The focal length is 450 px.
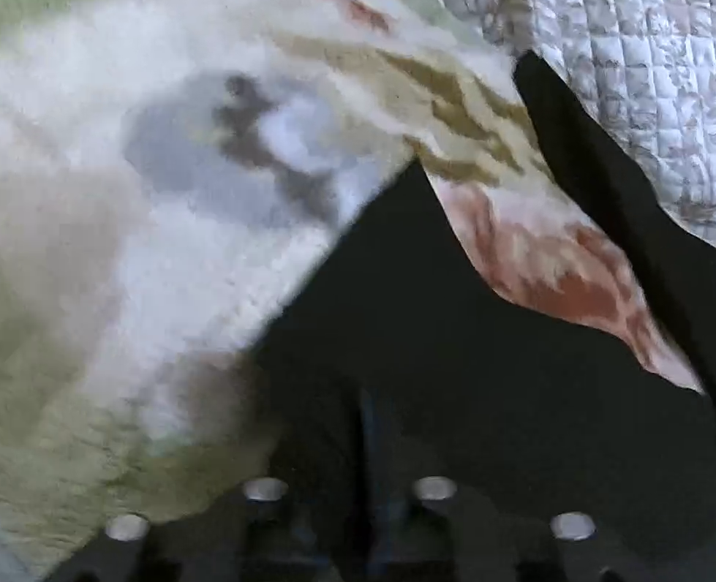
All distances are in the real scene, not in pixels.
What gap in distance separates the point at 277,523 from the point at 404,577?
26mm

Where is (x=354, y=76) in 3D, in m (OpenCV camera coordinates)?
(-0.001, -0.098, 0.190)

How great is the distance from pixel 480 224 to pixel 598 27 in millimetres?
326

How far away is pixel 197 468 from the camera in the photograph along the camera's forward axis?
9.1 centimetres

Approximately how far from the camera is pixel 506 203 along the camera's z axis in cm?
25.0

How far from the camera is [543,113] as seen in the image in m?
0.296

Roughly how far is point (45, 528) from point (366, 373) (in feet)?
0.305

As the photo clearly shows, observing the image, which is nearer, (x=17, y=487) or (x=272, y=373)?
(x=17, y=487)

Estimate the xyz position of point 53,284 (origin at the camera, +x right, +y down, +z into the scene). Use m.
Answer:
(-0.078, -0.001, 0.096)

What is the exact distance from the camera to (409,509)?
3.06 inches

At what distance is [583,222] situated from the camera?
0.965 feet

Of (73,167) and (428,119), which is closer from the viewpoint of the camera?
(73,167)

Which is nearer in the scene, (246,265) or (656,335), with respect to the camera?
(246,265)

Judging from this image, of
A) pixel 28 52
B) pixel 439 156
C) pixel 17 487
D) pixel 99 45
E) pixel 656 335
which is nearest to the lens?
pixel 17 487

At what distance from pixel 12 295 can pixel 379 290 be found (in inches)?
4.22

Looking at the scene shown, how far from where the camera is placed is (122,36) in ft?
0.444

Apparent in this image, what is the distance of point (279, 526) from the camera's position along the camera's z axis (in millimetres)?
75

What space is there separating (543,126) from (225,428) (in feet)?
0.994

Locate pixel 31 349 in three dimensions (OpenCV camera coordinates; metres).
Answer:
(-0.078, 0.015, 0.086)

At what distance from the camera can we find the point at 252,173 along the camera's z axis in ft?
0.446

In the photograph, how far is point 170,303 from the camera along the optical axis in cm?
10.5

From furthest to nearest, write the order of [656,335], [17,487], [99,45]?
[656,335] → [99,45] → [17,487]

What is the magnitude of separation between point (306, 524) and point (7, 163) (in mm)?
127
